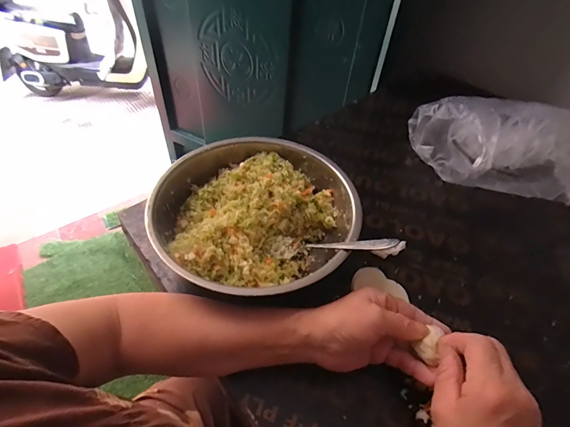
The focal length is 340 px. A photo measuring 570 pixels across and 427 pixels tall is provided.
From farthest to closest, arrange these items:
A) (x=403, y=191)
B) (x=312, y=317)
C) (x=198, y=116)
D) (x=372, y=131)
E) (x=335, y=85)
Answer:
1. (x=198, y=116)
2. (x=335, y=85)
3. (x=372, y=131)
4. (x=403, y=191)
5. (x=312, y=317)

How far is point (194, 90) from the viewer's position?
1081mm

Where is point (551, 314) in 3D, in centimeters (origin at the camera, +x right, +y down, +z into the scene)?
(30.5, 11.7, 42.3)

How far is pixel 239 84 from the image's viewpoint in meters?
0.925

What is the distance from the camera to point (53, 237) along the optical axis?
53.86 inches

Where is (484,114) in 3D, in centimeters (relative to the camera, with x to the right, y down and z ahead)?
(25.3, -12.7, 46.2)

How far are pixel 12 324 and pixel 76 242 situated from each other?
50.14 inches

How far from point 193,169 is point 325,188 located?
185 mm

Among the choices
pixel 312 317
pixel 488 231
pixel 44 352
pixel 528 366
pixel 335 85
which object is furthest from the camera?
pixel 335 85

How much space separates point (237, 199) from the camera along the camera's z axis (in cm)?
44.5

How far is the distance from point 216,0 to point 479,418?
0.924 metres

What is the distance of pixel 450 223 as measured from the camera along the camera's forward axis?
51.3cm

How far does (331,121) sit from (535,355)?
0.460m

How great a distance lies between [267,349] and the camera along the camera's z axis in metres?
0.331

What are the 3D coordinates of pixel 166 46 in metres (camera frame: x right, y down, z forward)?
(-0.360, -0.505, 0.994)

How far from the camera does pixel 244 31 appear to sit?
0.836 m

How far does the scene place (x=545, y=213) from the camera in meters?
0.540

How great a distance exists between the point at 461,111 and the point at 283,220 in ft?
0.926

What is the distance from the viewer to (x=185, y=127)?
1.182m

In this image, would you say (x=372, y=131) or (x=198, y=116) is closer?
(x=372, y=131)

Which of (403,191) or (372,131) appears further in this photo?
(372,131)

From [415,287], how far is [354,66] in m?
0.486

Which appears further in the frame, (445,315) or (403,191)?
(403,191)
